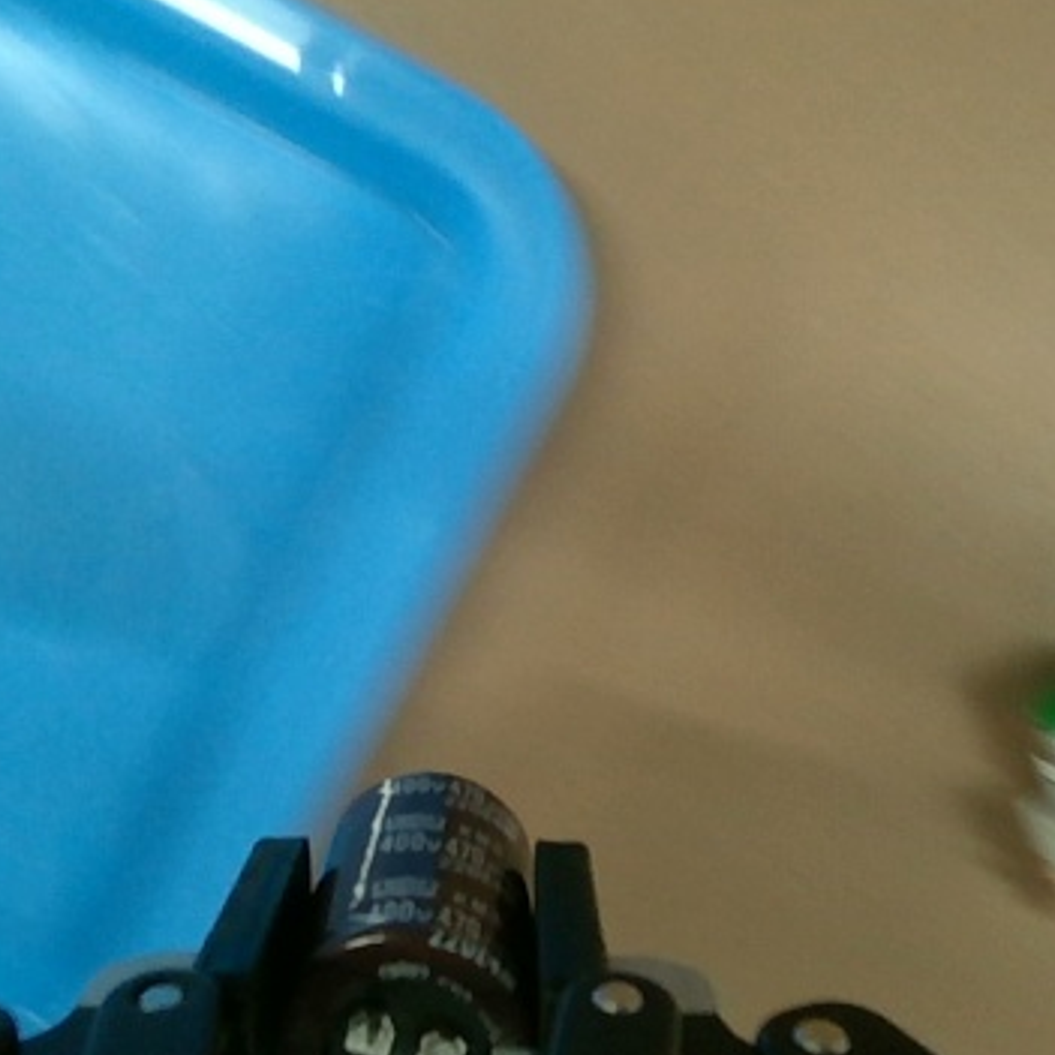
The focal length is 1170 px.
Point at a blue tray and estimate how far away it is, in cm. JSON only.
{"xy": [49, 347], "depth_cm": 24.7}
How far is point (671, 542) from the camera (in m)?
0.259
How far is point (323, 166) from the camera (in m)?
0.238
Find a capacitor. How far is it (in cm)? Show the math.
Pixel: (410, 1017)
Opposite edges: (311, 964), (533, 964)
Span in pixels = 533 − 311 = 222 px
Physical span ≈ 2.6 cm
Depth = focal length × physical span ÷ span in pixels = 1170 × 2.6 ÷ 222 = 13.7 cm
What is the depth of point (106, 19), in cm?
22.3
